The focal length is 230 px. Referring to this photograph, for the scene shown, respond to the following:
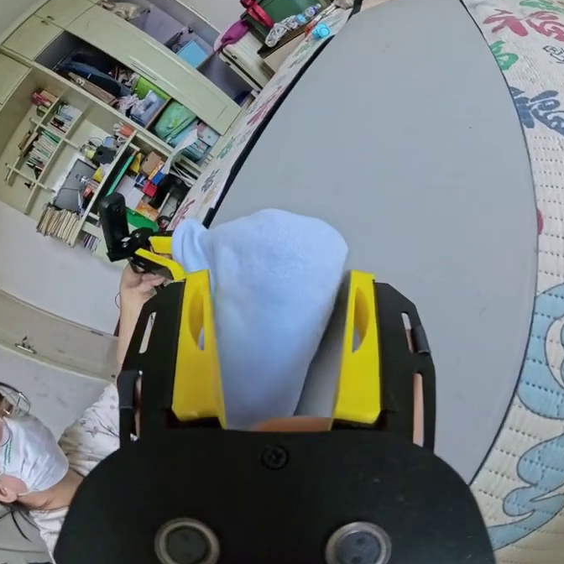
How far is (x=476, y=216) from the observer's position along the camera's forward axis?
0.14m

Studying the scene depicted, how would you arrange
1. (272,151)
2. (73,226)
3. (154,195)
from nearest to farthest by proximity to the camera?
(272,151) < (73,226) < (154,195)

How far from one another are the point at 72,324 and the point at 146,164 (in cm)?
229.2

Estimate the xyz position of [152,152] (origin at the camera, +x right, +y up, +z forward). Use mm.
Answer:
(-1446, 1433, 2136)

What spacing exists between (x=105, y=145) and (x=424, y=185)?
10.414 feet

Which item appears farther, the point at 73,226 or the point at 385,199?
the point at 73,226

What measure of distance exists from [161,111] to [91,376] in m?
2.99

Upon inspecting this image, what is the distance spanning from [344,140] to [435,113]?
127mm

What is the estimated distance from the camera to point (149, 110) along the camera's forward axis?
190.9cm

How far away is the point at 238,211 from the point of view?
39.8 cm

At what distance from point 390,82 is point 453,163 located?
0.747 feet

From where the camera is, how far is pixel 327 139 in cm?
30.7

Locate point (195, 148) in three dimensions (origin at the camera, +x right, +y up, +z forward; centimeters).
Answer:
(-104.1, 158.5, 242.6)

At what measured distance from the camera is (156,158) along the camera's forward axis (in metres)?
2.18

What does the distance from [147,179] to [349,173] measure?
2970 millimetres

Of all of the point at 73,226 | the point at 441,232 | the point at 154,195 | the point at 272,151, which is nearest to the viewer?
the point at 441,232

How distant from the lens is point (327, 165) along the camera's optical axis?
0.28 metres

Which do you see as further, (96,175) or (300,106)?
(96,175)

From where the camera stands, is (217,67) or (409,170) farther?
(217,67)

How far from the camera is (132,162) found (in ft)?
7.19

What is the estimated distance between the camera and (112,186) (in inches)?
80.11

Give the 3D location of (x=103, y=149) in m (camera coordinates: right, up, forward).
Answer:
(-2.034, 1.487, 1.947)

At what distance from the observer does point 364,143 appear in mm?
255
